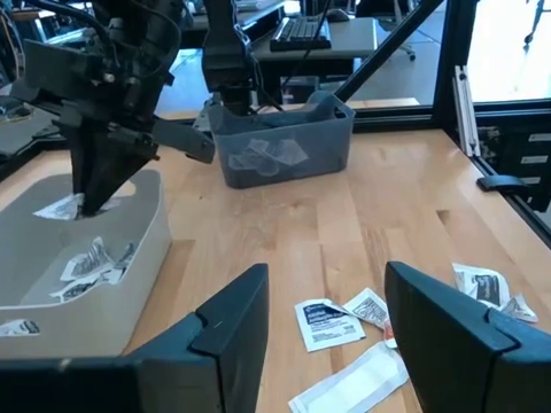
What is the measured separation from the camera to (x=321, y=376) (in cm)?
27.0

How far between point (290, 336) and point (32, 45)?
11.60 inches

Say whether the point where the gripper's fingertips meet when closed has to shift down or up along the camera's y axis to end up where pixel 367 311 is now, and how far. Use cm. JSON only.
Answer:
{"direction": "down", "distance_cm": 7.0}

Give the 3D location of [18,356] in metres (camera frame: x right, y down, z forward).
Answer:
(-0.190, 0.111, 0.280)

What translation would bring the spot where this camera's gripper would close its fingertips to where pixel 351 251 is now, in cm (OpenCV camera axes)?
(6.6, 2.7, 27.8)

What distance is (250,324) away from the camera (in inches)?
3.09

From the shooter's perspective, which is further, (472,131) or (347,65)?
(347,65)

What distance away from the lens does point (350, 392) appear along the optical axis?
0.26 metres

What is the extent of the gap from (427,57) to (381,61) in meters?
3.94

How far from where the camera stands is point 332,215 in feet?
1.47

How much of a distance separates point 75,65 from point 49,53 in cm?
1.7

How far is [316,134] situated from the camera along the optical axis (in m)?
0.50

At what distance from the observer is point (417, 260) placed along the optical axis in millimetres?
366

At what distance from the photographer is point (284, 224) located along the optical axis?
1.446 feet

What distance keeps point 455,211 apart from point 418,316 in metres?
0.39

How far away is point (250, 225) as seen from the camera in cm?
44.4

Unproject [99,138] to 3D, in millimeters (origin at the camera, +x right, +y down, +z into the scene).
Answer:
(-150, -58, 322)

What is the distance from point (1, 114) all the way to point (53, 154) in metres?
3.78

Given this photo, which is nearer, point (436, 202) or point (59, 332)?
point (59, 332)

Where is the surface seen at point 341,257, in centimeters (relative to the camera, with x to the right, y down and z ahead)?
(6.8, 5.3, 38.1)

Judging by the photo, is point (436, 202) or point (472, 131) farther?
point (472, 131)

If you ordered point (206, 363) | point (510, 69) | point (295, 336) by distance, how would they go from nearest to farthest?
point (206, 363) < point (295, 336) < point (510, 69)

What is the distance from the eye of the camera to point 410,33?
0.56 meters

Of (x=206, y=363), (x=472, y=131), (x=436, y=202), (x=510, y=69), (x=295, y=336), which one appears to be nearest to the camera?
(x=206, y=363)

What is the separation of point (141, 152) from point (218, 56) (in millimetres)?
322

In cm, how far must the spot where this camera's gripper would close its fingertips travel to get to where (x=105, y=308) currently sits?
22.4

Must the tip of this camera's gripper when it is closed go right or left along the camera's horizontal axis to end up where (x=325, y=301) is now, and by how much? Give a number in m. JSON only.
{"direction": "right", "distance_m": 0.031}
